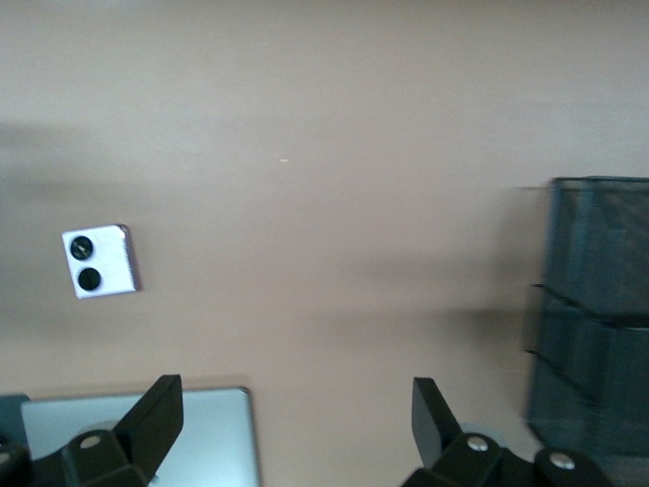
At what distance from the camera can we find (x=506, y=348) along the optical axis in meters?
0.514

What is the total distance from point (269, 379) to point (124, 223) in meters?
0.276

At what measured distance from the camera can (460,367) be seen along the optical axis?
1.702 feet

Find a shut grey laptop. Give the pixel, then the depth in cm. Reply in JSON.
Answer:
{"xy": [211, 437], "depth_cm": 52.6}

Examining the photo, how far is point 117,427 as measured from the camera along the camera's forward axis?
0.116m

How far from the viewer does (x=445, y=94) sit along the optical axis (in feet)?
1.538

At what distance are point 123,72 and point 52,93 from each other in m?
0.092

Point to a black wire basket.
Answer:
(599, 316)

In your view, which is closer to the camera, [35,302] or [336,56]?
[336,56]

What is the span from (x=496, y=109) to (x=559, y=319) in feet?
0.850

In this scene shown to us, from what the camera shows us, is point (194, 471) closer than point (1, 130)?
No

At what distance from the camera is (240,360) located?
519 mm

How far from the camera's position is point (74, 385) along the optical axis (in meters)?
0.525

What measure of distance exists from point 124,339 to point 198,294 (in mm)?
119

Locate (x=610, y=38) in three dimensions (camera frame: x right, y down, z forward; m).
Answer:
(0.334, -0.244, 0.458)

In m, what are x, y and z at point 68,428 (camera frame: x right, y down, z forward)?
(-0.351, 0.249, 0.528)

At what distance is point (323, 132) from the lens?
476 mm

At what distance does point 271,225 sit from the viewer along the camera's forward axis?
1.618 feet
